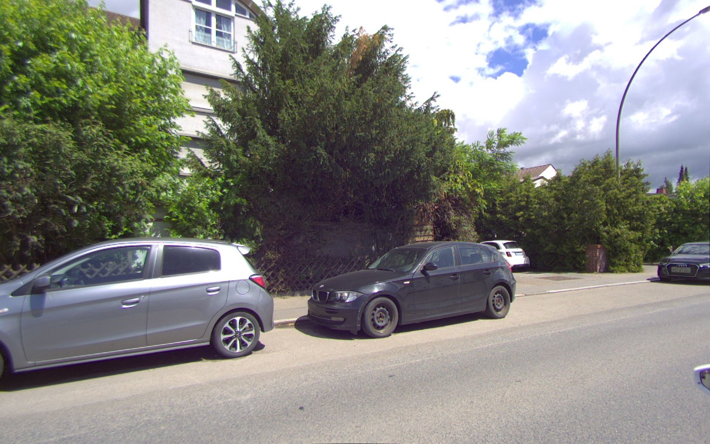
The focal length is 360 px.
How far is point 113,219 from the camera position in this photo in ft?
23.3

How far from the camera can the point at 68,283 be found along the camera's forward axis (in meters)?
3.75

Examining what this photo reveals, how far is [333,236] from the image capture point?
11391 mm

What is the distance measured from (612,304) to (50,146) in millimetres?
11237

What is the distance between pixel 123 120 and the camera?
8154 millimetres

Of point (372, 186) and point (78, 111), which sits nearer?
point (78, 111)

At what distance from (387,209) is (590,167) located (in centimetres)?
1206

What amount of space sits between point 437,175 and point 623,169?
11033 mm

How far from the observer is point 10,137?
604 cm

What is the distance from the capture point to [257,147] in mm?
8225

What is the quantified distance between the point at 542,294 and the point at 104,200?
10.8 m

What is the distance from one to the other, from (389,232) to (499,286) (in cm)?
401

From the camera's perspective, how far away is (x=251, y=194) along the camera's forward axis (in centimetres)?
837

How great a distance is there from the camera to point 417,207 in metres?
11.0

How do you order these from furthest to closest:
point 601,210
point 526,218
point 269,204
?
1. point 526,218
2. point 601,210
3. point 269,204

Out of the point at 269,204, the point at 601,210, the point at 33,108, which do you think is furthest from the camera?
the point at 601,210

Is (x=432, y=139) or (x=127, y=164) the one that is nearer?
(x=127, y=164)

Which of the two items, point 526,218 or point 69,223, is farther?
point 526,218

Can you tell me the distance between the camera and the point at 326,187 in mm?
9533

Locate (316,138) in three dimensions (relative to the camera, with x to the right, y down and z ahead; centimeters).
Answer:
(-93, -185, 818)

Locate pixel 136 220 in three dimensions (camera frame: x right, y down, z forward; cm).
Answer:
(-447, -8, 736)

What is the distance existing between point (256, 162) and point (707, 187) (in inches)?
982

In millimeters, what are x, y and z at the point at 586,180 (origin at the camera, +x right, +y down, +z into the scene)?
(10249, -1922, 16321)
